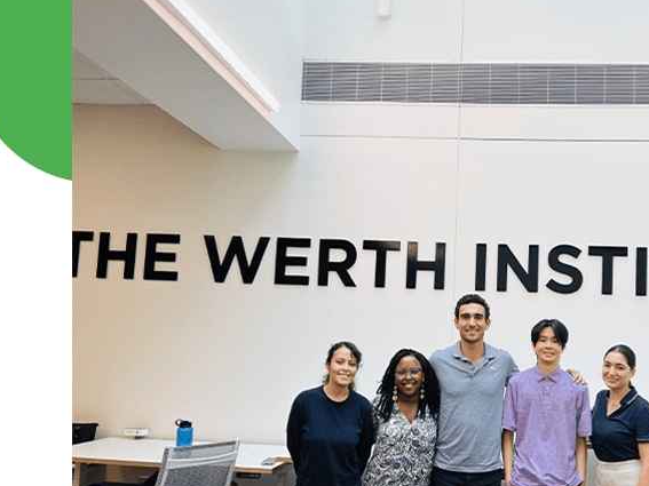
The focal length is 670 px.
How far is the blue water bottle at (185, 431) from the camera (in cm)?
444.1
